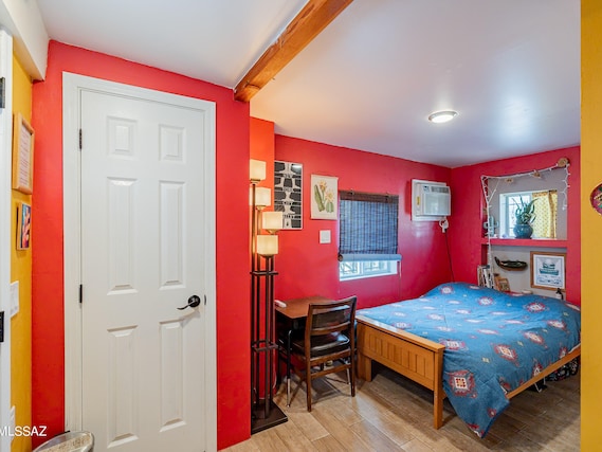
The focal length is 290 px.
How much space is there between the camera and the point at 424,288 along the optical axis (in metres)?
4.18

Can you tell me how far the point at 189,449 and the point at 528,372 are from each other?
96.5 inches

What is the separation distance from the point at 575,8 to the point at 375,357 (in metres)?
2.63

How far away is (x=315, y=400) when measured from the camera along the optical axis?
243 centimetres

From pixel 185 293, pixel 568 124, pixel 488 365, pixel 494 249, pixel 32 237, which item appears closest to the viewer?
pixel 32 237

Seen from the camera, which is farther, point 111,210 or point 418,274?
point 418,274

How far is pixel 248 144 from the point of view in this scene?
193cm

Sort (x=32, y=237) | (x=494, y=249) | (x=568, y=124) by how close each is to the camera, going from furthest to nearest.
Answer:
1. (x=494, y=249)
2. (x=568, y=124)
3. (x=32, y=237)

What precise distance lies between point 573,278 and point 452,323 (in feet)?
5.48

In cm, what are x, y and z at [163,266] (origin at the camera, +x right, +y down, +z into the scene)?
(-81, 24, 166)

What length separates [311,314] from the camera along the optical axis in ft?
7.35

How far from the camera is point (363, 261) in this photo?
140 inches

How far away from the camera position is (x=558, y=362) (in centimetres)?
251

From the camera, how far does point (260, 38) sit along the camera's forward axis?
4.66 feet

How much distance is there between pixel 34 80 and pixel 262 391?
2542 mm

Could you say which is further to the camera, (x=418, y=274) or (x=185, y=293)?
(x=418, y=274)

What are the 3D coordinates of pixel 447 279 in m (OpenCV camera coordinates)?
(2.22, 0.82, 4.41)

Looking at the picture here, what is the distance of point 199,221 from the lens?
1.77 meters

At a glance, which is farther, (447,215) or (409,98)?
(447,215)

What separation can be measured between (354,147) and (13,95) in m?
2.93

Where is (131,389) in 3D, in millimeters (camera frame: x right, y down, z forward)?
(-953, 915, 1575)

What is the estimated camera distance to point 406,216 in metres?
3.96

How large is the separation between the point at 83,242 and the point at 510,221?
4.60 m
